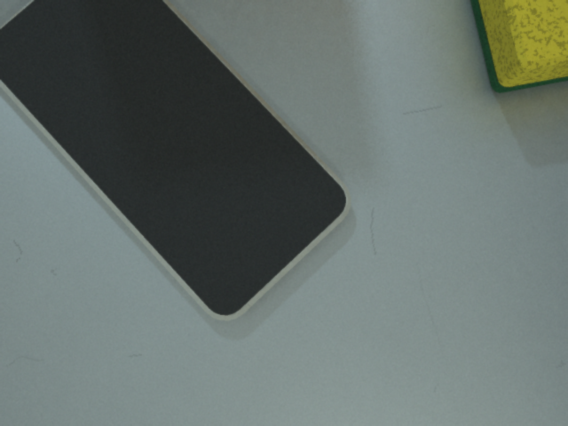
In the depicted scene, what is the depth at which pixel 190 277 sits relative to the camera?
20.1 centimetres

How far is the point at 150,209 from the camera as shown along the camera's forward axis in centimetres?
20.4

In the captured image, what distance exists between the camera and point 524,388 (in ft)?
0.673

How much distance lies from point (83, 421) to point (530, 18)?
0.705 feet

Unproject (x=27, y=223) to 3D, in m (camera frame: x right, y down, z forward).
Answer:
(-0.098, 0.004, 0.211)

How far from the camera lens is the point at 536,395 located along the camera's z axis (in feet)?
0.672

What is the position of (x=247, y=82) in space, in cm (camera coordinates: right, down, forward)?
(-1.4, -5.0, 21.1)

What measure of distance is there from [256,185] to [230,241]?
23 mm

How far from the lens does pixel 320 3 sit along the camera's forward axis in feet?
0.726

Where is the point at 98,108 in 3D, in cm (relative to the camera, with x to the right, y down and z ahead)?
(-7.0, -3.9, 20.8)

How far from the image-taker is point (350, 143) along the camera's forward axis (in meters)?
0.215

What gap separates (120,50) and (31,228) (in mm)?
76

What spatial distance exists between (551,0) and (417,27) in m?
0.049

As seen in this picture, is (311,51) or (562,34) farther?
(311,51)

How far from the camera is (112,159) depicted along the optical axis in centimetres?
20.6

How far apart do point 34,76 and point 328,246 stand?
5.07 inches

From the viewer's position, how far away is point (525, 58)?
19.0 centimetres

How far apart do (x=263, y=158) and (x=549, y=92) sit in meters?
0.116

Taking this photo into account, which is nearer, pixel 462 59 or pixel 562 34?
pixel 562 34

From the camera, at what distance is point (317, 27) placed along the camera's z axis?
220mm
